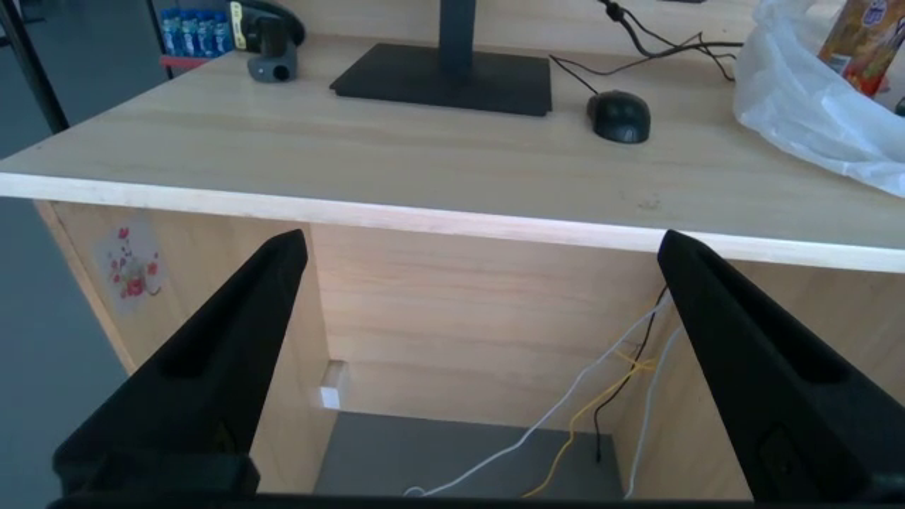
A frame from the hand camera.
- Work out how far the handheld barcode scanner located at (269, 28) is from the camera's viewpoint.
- around 50.2 cm
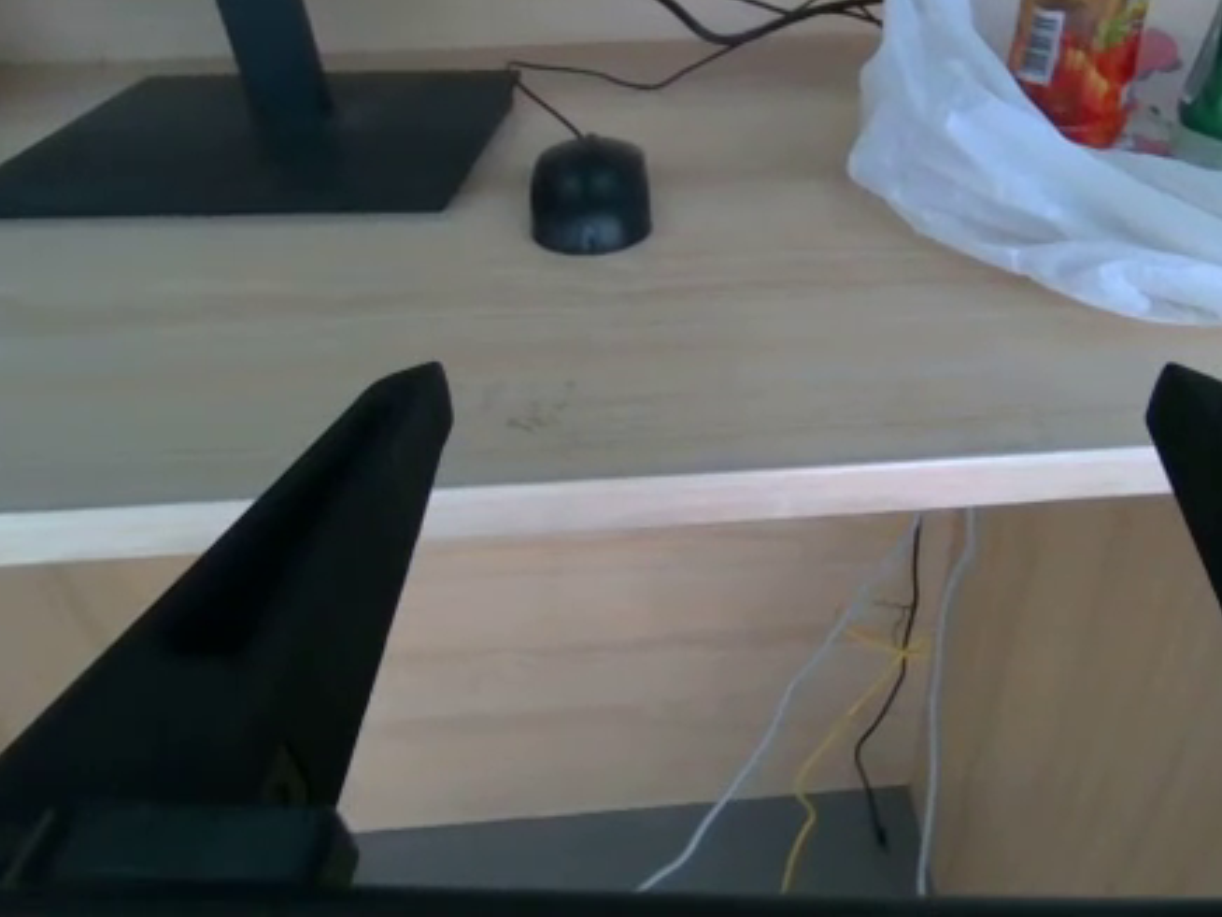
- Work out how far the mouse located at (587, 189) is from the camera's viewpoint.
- around 36.9 cm
